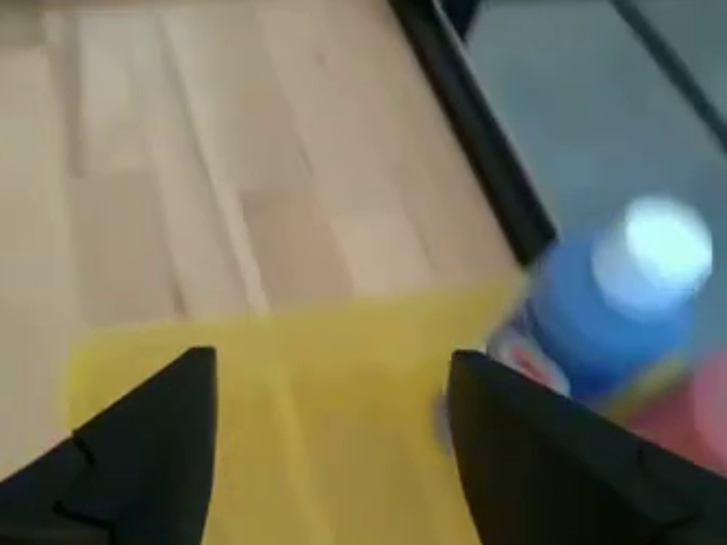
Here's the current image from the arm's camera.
What is the depth value of point 552,16?
A. 193 centimetres B. 124 centimetres C. 300 centimetres D. 80 centimetres
A.
How much greater is the camera distance to the tray at 322,439 than to the blue bottle at 613,309?
A. 10 centimetres B. 2 centimetres C. 5 centimetres
A.
Next: point 179,472 or point 678,5, which is closer to the camera?
A. point 678,5 B. point 179,472
B.
How far apart are the blue bottle at 613,309 and the tray at 322,439 in real space, point to point?
A. 16 centimetres B. 8 centimetres C. 33 centimetres
A.
How far away from the viewer does point 647,85 sit?
A. 129 centimetres B. 186 centimetres
B.
How far does the camera sit from point 5,205?
A. 7 centimetres B. 36 centimetres C. 12 centimetres D. 21 centimetres
B.
